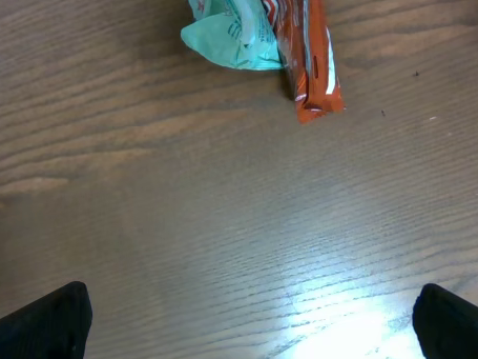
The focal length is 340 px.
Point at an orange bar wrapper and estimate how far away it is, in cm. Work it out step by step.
Location: (302, 38)
Endpoints: (280, 58), (330, 42)
Apparent span = √((330 − 280)² + (58 − 42)²) = 52 px
Real span ≈ 3.5 cm
Distance = focal length × real span / apparent span = 340 × 3.5 / 52 = 22.9 cm
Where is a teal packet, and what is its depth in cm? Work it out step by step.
Location: (229, 35)
Endpoints: (182, 31), (272, 31)
Apparent span = 272 − 182 = 90 px
Real span ≈ 6.4 cm
Distance = focal length × real span / apparent span = 340 × 6.4 / 90 = 24.2 cm
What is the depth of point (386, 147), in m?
0.26
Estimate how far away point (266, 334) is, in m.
0.28
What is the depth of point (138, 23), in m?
0.27
